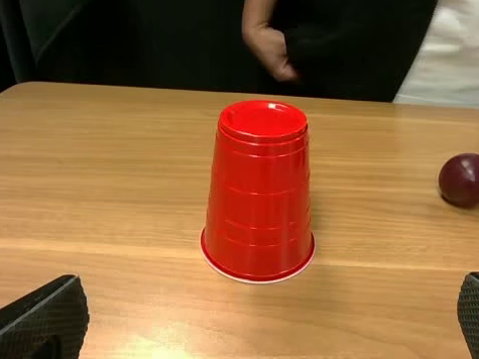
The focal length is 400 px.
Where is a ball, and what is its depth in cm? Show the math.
Position in the image: (468, 175)
Edge pixels: (467, 153), (467, 207)
Apparent span = 207 - 153 = 54 px
True span ≈ 5.1 cm
Distance = focal length * true span / apparent span = 400 * 5.1 / 54 = 37.8 cm
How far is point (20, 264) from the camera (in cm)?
29.3
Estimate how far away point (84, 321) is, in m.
0.081
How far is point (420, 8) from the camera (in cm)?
58.7
